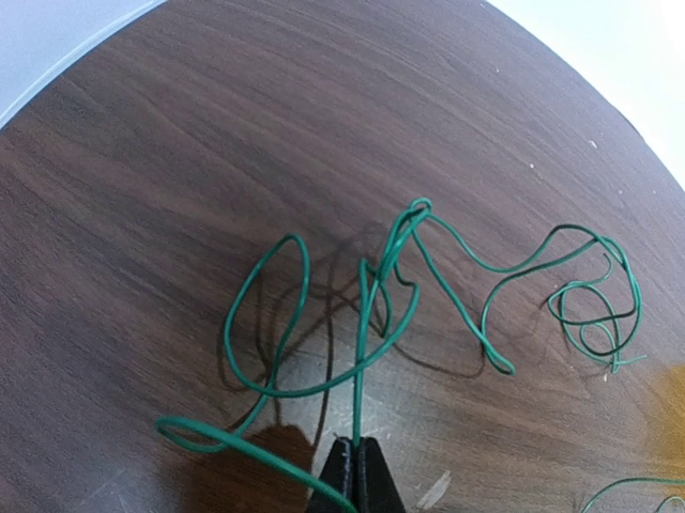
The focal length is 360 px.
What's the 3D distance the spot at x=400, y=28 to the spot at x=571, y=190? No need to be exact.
7 inches
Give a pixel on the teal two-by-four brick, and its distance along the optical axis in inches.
The camera can't see the teal two-by-four brick from here.
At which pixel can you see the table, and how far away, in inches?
x=162, y=160, 5 inches
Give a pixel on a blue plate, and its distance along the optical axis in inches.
This photo doesn't show any blue plate.
